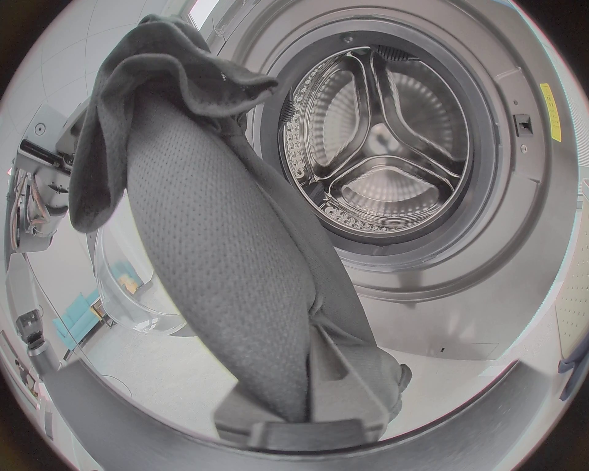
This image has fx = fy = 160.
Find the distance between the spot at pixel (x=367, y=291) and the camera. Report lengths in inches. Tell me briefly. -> I'd estimate 10.3 inches.
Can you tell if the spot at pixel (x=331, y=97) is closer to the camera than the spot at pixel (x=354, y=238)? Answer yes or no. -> no
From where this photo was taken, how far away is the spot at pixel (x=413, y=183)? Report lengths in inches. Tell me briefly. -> It's roughly 14.1 inches from the lens.
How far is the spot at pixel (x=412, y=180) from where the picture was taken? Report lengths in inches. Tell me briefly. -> The depth is 14.1 inches.
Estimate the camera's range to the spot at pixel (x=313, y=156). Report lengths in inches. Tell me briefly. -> The camera is 19.7 inches from the spot at pixel (x=313, y=156).
